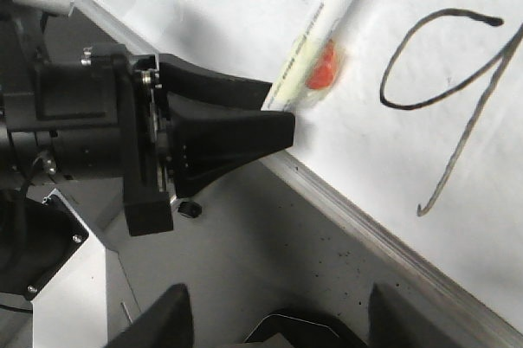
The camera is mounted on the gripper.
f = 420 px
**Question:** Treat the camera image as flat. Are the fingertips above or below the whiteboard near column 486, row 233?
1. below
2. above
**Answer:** 1

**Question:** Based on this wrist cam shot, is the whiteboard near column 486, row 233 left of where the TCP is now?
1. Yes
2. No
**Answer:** 2

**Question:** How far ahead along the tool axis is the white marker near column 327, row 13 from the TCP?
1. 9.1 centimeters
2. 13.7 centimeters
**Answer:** 2

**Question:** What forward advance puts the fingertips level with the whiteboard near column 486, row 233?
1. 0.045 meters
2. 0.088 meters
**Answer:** 2

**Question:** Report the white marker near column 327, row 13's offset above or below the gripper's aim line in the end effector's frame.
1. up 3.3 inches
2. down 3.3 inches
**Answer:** 1

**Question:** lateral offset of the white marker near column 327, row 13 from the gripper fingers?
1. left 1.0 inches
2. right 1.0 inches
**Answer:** 2

